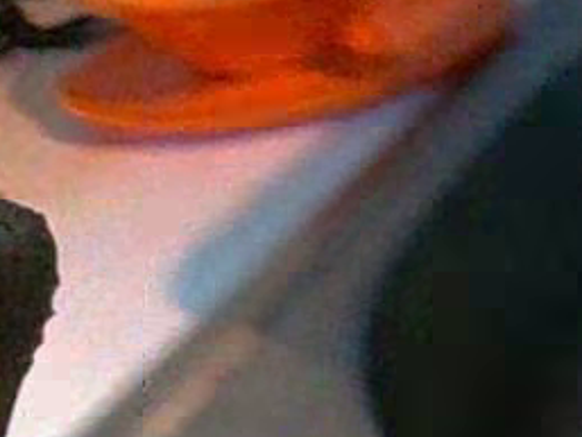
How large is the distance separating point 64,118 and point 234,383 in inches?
9.73

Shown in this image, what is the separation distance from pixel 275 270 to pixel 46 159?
168 millimetres

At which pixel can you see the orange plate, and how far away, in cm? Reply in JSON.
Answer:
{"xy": [288, 62], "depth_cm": 43.3}

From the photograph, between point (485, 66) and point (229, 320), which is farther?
point (485, 66)

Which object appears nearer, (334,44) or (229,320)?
(229,320)

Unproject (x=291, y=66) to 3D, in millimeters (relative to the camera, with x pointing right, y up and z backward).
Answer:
(-1, 74, -437)

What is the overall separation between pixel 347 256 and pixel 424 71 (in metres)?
0.132

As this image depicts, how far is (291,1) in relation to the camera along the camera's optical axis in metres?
0.390

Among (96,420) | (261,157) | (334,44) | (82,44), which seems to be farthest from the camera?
(82,44)

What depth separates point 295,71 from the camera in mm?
433

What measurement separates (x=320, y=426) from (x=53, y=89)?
1.066 ft

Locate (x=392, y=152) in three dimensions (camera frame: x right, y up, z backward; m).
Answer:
(0.040, 0.027, -0.360)

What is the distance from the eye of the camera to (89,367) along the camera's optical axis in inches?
11.08

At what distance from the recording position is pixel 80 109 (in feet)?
1.415

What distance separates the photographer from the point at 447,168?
1.134 feet

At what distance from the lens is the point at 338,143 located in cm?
37.4

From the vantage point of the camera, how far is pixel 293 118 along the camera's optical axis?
1.289 feet

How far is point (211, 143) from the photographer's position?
398 mm
